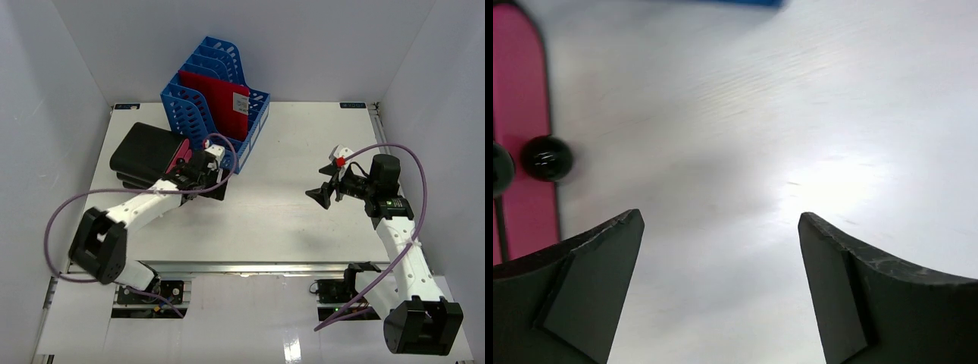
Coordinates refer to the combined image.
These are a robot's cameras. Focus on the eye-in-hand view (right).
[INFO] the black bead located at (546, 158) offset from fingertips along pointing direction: 49 millimetres.
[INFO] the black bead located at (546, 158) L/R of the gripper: Left.
